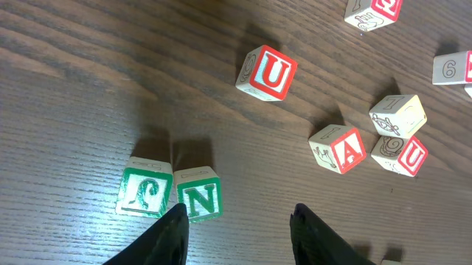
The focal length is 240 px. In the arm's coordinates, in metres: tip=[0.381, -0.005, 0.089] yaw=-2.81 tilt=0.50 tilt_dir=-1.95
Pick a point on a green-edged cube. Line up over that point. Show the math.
Green-edged cube: at (197, 180)
Going straight down, the gripper lands at: (199, 171)
Error right in the picture ≈ -0.003 m
Error up in the picture ≈ -0.003 m
Picture right, in the arm's axes = (cos(yaw), sin(yaw)) = (cos(-2.81), sin(-2.81)) = (-0.946, -0.326)
Picture up, in the arm's axes = (-sin(yaw), cos(yaw)) = (0.326, -0.946)
Move = error right × picture right + error up × picture up = -0.003 × (-0.946, -0.326) + (-0.003) × (0.326, -0.946) = (0.002, 0.004) m
Goal = tip + move = (0.381, -0.005) + (0.002, 0.004) = (0.383, -0.001) m
Length of the move = √(0.002² + 0.004²) = 0.004 m
Lined up before the move (within 0.02 m)? 0.004 < 0.02, so yes
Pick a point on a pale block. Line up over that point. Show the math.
Pale block: at (453, 65)
Going straight down, the gripper lands at: (199, 171)
Error right in the picture ≈ 0.257 m
Error up in the picture ≈ 0.093 m
Picture right, in the arm's axes = (cos(yaw), sin(yaw)) = (cos(-2.81), sin(-2.81)) = (-0.946, -0.326)
Picture up, in the arm's axes = (-sin(yaw), cos(yaw)) = (0.326, -0.946)
Move = error right × picture right + error up × picture up = 0.257 × (-0.946, -0.326) + 0.093 × (0.326, -0.946) = (-0.213, -0.172) m
Goal = tip + move = (0.381, -0.005) + (-0.213, -0.172) = (0.168, -0.177) m
Length of the move = √((-0.213)² + (-0.172)²) = 0.274 m
Lined up before the move (within 0.02 m)? 0.274 ≥ 0.02, so no
